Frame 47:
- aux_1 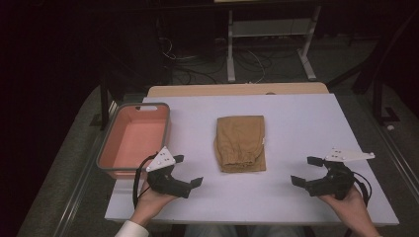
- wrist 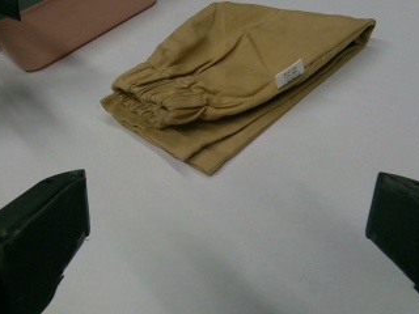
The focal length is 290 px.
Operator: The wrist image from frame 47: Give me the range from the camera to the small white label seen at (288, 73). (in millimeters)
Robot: 221
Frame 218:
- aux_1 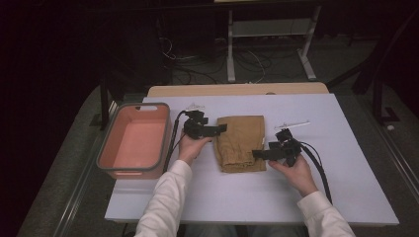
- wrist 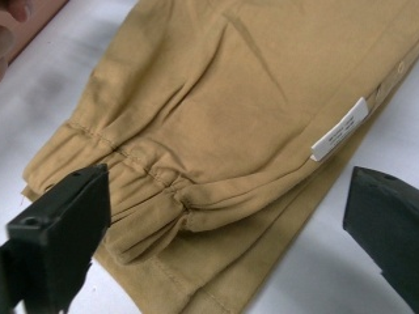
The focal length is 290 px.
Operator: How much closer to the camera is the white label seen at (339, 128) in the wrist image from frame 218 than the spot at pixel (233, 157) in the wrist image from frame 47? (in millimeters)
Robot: 121
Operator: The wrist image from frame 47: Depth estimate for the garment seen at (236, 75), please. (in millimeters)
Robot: 258
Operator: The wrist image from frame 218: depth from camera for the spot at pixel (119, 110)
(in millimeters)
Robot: 154
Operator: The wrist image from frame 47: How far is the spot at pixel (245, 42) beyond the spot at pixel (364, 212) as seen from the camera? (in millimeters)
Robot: 116
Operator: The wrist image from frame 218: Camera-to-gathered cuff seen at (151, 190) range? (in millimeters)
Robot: 124
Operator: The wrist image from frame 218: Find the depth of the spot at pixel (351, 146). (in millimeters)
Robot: 134
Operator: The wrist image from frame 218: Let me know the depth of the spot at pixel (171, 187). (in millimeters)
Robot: 126
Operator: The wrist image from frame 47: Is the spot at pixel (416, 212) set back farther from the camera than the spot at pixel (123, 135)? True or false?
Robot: false
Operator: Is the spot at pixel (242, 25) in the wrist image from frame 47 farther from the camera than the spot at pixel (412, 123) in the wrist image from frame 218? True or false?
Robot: true
